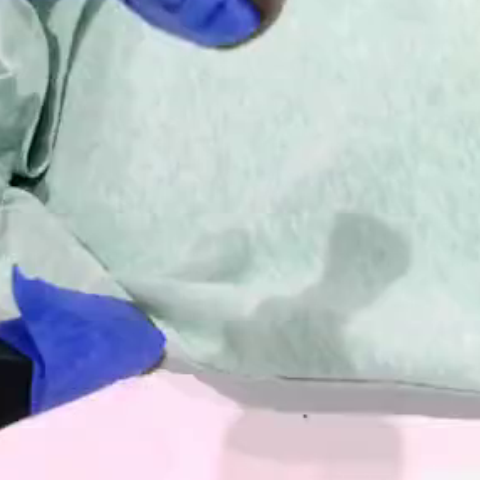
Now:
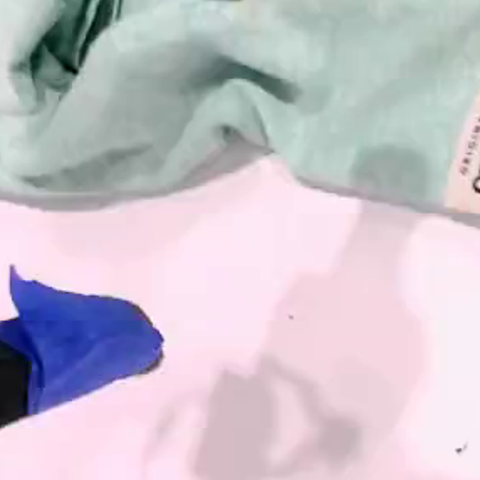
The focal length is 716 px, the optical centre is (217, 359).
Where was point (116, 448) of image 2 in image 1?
out of view
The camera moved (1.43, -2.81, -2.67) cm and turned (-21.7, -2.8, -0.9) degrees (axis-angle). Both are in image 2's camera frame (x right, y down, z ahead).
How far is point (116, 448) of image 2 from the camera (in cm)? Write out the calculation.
Same point in image 1: out of view, so can't triangulate
Depth ≈ 22.8 cm
